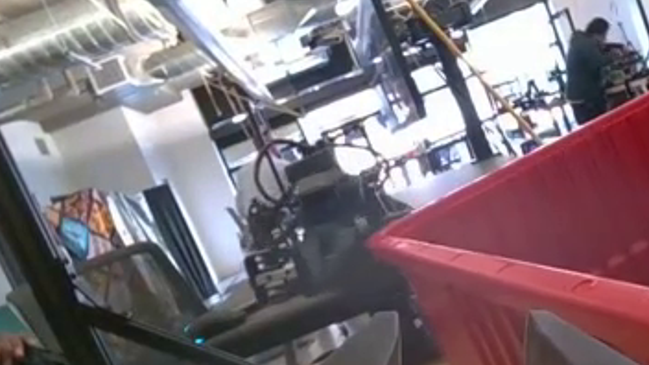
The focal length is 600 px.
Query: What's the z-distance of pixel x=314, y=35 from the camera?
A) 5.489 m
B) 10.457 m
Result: A) 5.489 m
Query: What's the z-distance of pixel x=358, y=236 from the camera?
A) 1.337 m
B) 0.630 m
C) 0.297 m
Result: B) 0.630 m
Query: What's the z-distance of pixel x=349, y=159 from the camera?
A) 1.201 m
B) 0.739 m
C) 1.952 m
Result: B) 0.739 m
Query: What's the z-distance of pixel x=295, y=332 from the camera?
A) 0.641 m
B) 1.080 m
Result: B) 1.080 m
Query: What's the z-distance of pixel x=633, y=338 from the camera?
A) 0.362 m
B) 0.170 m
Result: B) 0.170 m
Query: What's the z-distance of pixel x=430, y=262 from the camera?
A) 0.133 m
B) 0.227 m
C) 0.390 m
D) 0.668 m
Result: C) 0.390 m
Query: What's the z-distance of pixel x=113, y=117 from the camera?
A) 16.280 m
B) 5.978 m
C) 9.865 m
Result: B) 5.978 m
